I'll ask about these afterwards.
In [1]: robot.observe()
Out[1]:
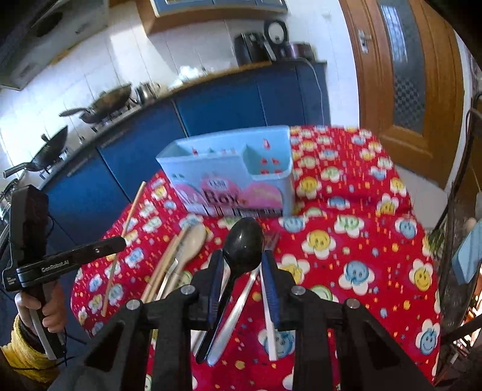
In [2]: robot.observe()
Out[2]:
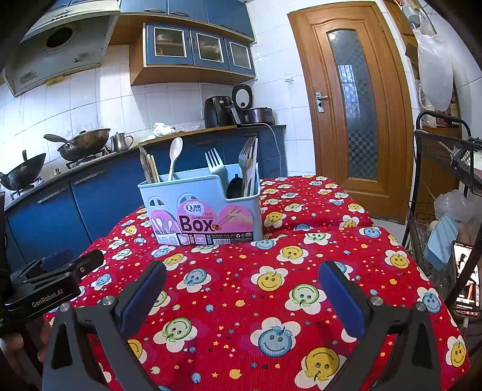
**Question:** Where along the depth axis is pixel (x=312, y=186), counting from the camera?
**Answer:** Around 17.6 inches

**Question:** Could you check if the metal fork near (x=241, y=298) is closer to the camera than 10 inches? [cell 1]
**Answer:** Yes

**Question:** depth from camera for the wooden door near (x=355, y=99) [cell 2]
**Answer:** Around 39.9 inches

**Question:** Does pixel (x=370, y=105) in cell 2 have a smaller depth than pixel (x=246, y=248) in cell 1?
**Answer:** No

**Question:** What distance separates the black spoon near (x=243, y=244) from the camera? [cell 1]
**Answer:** Around 4.6 inches

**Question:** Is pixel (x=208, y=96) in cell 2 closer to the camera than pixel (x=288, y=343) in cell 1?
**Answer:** No

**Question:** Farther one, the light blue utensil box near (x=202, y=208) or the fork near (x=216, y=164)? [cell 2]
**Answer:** The fork

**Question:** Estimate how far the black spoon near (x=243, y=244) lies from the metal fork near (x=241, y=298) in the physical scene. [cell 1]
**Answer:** Around 3.5 inches

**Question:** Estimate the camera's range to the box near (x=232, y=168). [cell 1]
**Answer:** Around 8.4 inches

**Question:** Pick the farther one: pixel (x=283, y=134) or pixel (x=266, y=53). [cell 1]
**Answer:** Pixel (x=266, y=53)

